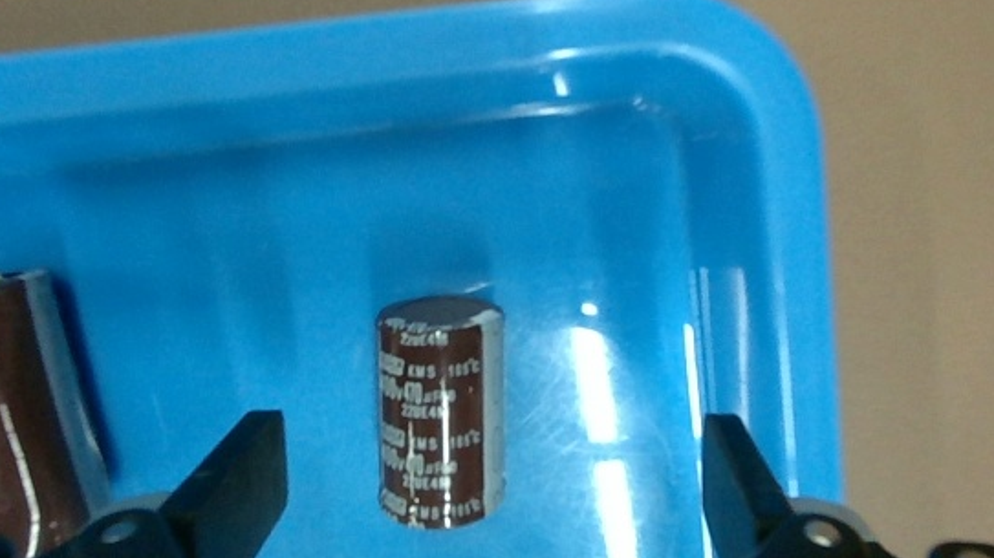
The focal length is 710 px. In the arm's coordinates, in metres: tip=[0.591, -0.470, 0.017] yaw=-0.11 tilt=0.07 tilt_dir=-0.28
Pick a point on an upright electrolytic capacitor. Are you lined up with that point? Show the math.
Upright electrolytic capacitor: at (440, 412)
Spot straight below the gripper: (494, 453)
Error right in the picture ≈ -0.012 m
Error up in the picture ≈ 0.016 m
Picture right, in the arm's axes = (cos(yaw), sin(yaw)) = (cos(-0.11), sin(-0.11)) = (0.994, -0.110)
Picture up, in the arm's axes = (-sin(yaw), cos(yaw)) = (0.110, 0.994)
Move = error right · picture right + error up · picture up = -0.012 · (0.994, -0.110) + 0.016 · (0.110, 0.994) = (-0.010, 0.017) m
Target = tip + move = (0.591, -0.470) + (-0.010, 0.017) = (0.581, -0.453) m
Length of the move = √((-0.010)² + 0.017²) = 0.01972 m
Lined up (within 0.02 m)? 0.01972 < 0.02, so yes
